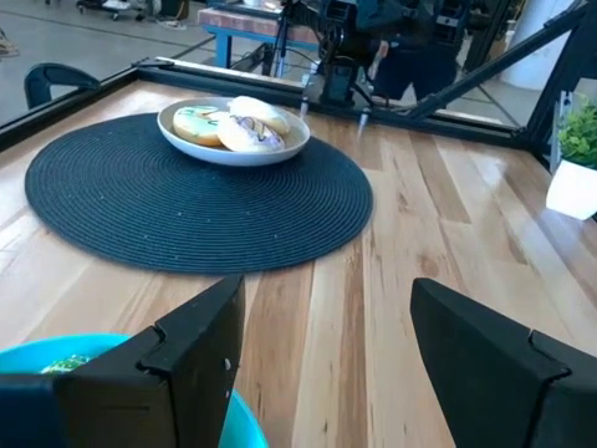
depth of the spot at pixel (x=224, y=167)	493 mm.
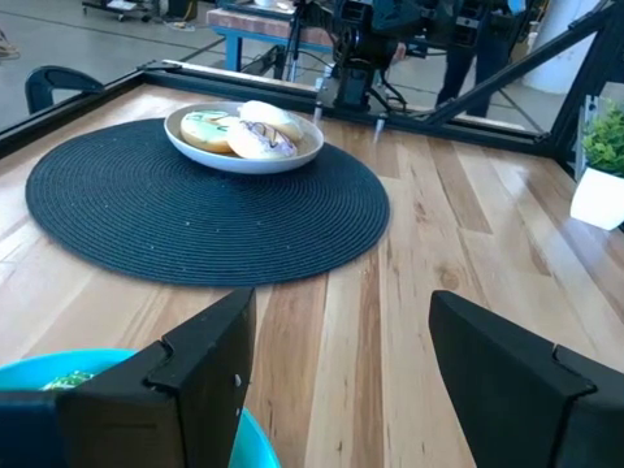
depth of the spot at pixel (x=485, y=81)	689 mm.
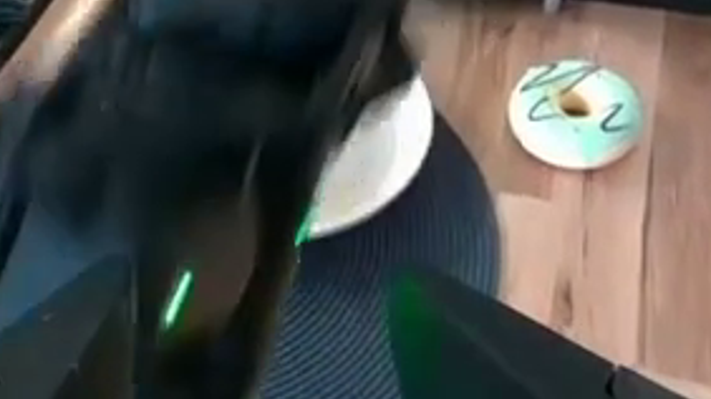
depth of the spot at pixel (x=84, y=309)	82 mm.
